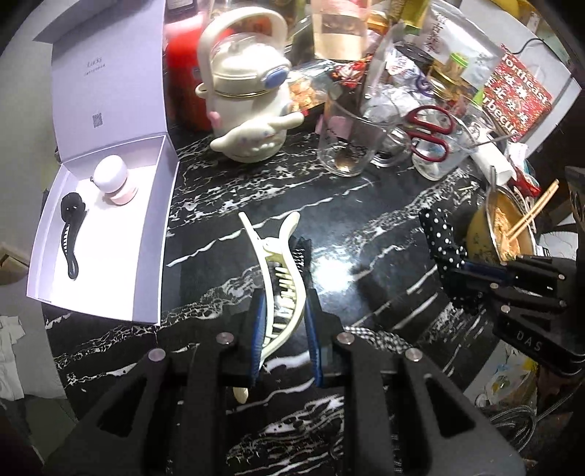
**Which is the closer of the two, the spot at (159, 252) or the spot at (302, 412)?**
the spot at (302, 412)

**I want the depth gap: how far behind the spot at (379, 359) is the spot at (229, 190)? No need to be exact.**
about 216 millimetres

**Quick one: depth of the spot at (155, 322)? No need to be exact.**
about 203 millimetres

**Compute the depth of the spot at (413, 330) in camera coordinates. No need to be exact.**
about 226 millimetres

